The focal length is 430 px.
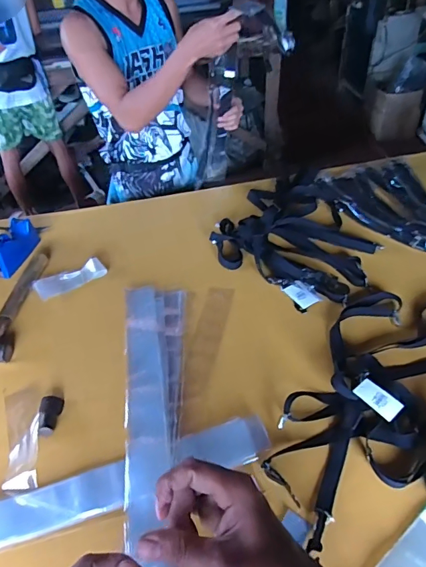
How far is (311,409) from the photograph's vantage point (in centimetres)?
74.2

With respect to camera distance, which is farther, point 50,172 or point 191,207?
point 50,172

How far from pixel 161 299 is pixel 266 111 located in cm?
183.1

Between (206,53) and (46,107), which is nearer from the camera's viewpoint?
(206,53)

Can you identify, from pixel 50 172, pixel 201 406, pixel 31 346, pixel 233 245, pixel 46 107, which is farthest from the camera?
pixel 50 172

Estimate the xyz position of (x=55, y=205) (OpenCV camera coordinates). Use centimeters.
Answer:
(-92.3, -45.7, 250.0)

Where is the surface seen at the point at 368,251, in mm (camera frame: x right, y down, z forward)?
(385, -79, 1061)

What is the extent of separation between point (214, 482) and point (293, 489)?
1.392 ft

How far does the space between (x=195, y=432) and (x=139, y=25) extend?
1.006 meters

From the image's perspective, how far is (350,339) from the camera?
0.852 metres

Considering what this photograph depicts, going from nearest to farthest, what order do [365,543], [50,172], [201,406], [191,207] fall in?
[365,543] → [201,406] → [191,207] → [50,172]

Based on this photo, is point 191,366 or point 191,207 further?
point 191,207

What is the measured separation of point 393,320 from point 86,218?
81.1 centimetres

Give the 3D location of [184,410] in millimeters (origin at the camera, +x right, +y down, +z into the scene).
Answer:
(-52, 231, 777)

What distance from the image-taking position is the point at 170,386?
0.813 meters

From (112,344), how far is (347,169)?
2.824 feet

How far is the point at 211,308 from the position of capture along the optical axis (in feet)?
3.117

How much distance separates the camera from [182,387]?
2.660 feet

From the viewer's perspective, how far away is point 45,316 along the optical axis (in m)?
0.943

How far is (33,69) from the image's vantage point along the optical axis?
6.190 feet

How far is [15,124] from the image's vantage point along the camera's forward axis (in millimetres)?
1994

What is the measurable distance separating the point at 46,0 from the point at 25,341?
7.417 ft

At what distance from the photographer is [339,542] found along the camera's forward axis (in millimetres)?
613
